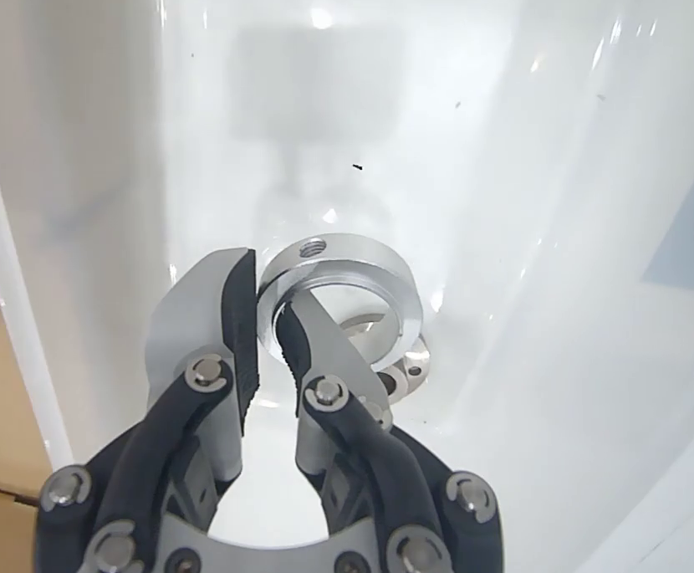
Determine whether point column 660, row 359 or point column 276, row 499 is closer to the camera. point column 660, row 359
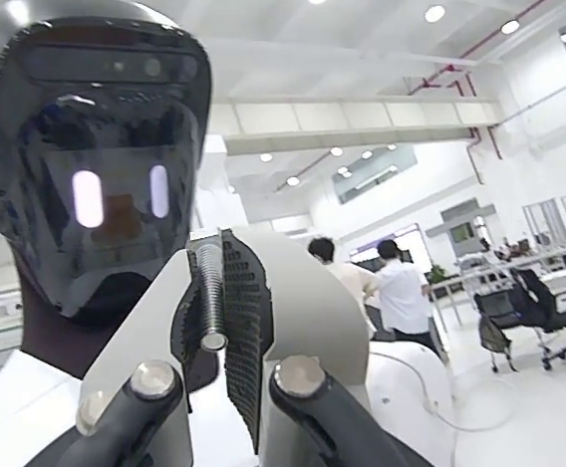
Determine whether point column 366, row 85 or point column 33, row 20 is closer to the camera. point column 33, row 20
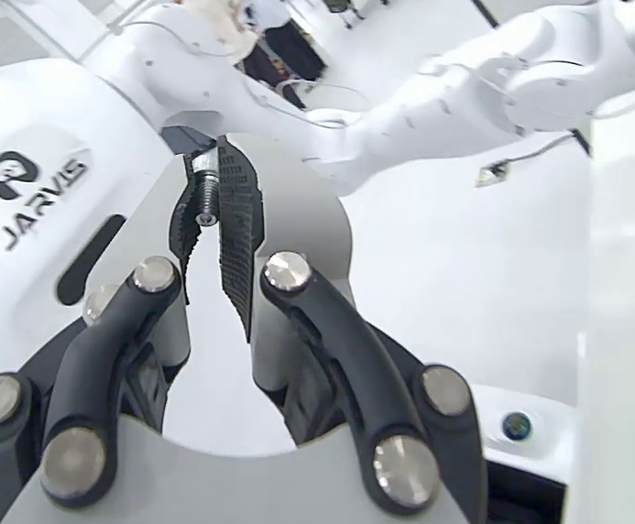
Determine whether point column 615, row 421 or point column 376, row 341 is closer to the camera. point column 376, row 341
